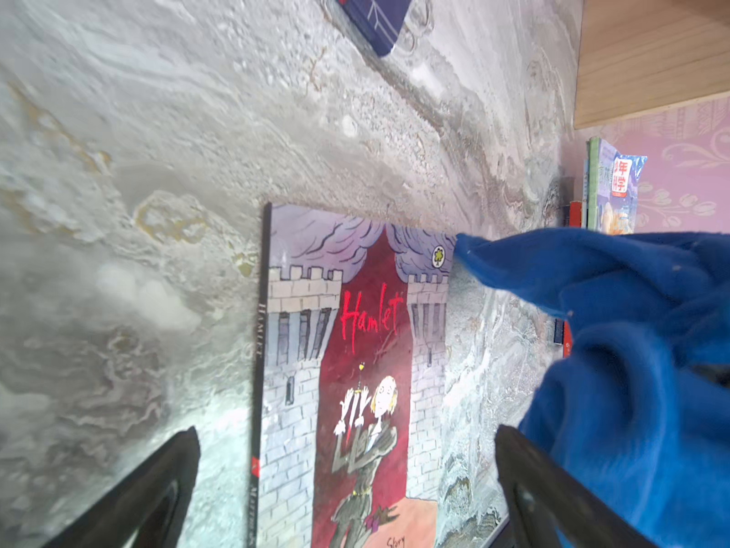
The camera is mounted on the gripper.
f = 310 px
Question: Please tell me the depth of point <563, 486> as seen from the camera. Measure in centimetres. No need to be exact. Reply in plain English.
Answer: Depth: 7 centimetres.

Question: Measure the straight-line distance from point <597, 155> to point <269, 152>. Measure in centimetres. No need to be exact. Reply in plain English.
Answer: Roughly 43 centimetres.

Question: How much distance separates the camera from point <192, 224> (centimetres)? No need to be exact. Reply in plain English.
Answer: 10 centimetres from the camera.

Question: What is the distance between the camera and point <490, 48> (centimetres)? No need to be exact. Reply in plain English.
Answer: Roughly 26 centimetres.

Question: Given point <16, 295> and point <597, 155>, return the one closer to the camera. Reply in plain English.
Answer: That would be point <16, 295>.

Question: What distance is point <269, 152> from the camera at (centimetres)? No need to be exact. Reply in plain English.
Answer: Close to 12 centimetres.

